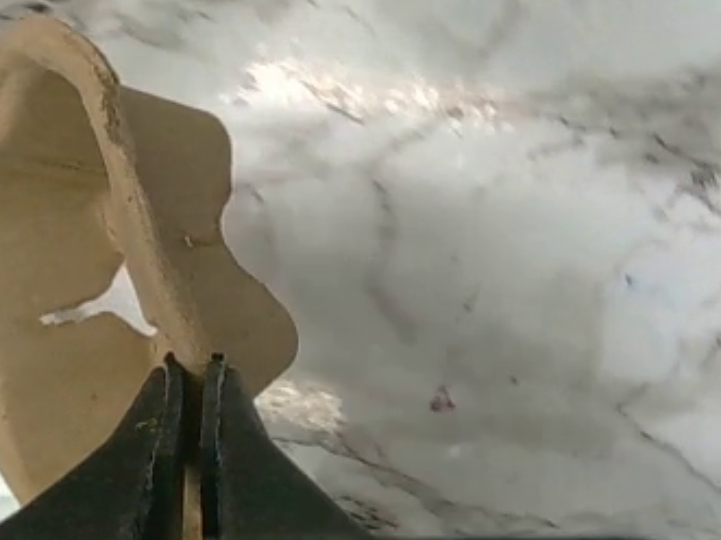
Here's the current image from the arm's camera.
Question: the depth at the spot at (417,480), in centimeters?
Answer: 27.2

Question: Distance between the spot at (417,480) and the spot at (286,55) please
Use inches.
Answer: 5.6

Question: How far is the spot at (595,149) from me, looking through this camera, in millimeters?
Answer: 254

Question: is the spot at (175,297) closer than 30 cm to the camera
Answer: yes

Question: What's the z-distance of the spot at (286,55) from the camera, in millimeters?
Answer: 281

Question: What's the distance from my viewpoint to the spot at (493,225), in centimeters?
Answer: 26.3

